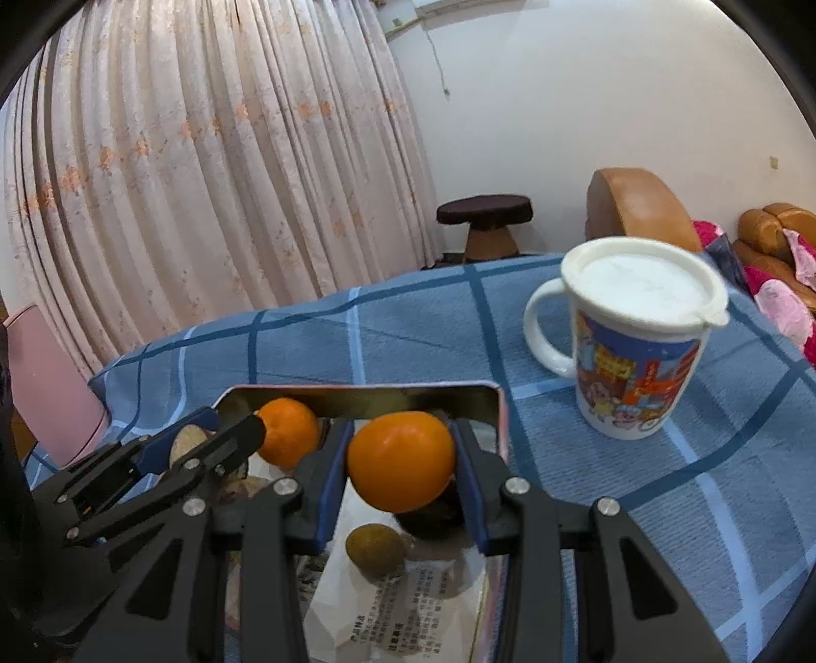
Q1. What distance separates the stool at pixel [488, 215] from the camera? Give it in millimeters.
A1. 1672 mm

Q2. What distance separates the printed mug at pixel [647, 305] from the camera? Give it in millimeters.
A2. 106 mm

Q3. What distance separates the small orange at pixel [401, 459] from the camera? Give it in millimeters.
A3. 96 mm

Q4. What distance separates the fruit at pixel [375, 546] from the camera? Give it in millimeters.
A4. 120 mm

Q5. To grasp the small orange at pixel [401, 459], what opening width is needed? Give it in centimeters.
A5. 4 cm

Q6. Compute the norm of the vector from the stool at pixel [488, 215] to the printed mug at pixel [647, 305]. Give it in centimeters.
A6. 180 cm

